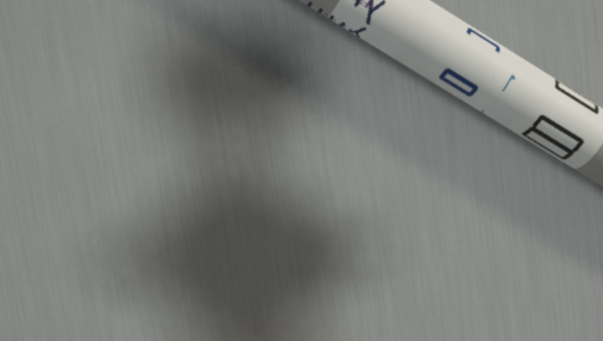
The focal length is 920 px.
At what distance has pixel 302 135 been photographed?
0.184 metres

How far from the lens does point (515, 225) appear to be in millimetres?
189

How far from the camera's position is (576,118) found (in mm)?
174

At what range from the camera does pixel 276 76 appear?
182mm

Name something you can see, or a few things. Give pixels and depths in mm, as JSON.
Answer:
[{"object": "marker", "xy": [494, 81], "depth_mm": 172}]

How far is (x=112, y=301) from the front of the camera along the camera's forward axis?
0.184m

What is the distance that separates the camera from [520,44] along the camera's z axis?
0.185 meters

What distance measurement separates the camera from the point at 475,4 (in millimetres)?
184

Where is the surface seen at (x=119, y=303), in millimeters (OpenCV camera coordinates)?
(-37, 27, 185)

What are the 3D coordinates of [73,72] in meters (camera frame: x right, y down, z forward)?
(-0.044, -0.019, 0.180)

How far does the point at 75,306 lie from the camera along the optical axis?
0.184 m
